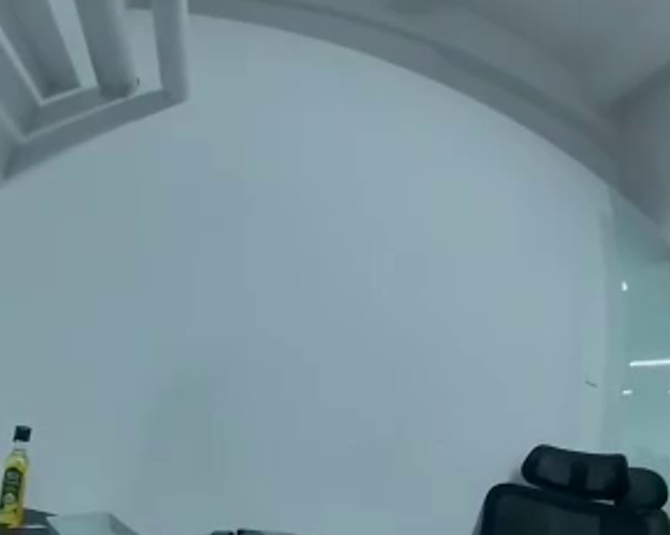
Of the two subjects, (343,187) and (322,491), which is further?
(343,187)

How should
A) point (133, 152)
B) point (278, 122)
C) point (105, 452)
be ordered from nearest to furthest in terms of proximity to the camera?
point (105, 452) → point (133, 152) → point (278, 122)

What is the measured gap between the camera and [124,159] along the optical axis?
40.42 inches

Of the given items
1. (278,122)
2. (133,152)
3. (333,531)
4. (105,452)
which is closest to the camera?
(105,452)

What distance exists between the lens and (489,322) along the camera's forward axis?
124.0 cm

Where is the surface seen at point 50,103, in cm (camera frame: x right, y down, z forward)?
(-97.7, -67.8, 102.4)

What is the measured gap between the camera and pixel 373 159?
1305 mm

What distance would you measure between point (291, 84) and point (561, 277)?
4.256 feet

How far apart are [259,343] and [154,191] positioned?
0.576m

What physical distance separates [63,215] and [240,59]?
88.9 cm

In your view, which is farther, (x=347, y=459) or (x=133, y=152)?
(x=133, y=152)

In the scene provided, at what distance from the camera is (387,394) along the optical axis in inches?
40.60

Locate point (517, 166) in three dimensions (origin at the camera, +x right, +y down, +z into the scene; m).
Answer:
(0.801, -0.460, 1.576)

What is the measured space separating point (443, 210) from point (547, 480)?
100.8 centimetres

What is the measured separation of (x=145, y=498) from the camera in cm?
70.9

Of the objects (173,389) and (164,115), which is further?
(164,115)

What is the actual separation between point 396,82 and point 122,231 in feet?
4.066

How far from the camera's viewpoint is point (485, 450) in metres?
1.088

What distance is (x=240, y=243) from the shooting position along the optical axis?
1.042 m

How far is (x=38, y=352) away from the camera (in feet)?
2.442

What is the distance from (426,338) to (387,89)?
1005mm

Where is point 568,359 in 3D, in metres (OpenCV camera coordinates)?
(0.954, 0.315, 1.335)

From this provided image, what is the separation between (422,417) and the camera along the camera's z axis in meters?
1.046
